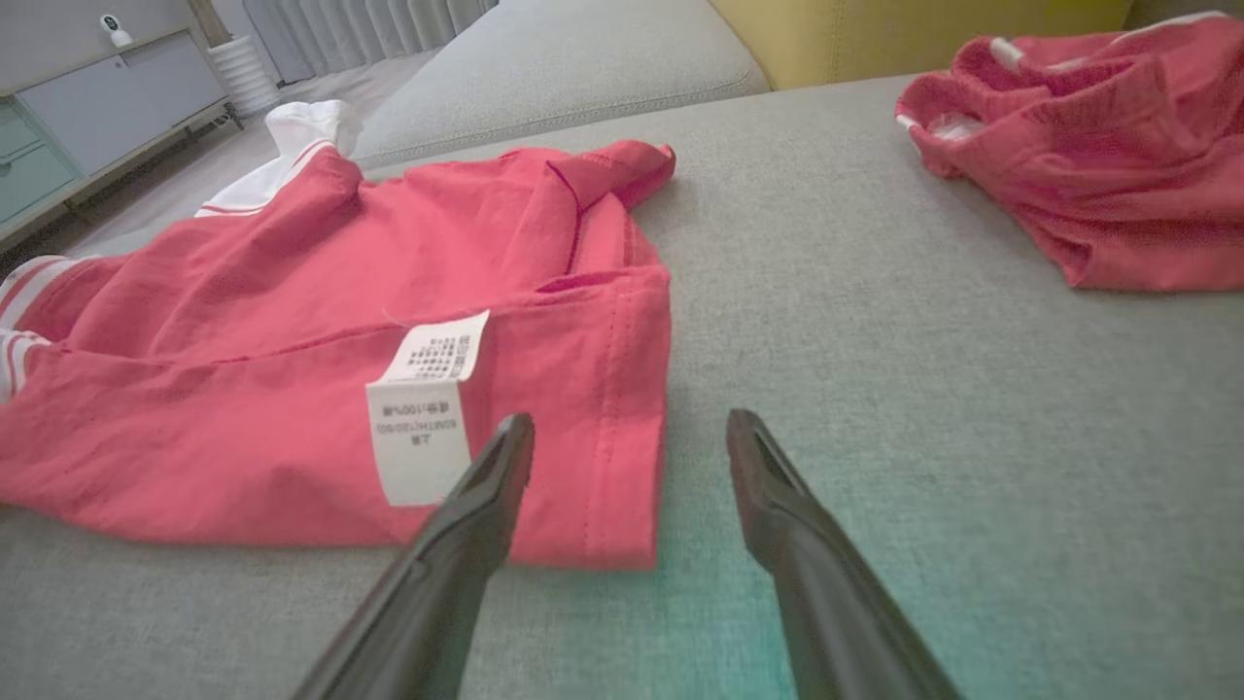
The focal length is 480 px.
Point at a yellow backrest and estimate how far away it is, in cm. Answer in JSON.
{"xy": [924, 30], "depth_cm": 43.1}
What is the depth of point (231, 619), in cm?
14.6
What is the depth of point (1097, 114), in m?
0.146
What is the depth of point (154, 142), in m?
2.052
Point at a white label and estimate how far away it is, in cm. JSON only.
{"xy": [423, 419], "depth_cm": 12.5}
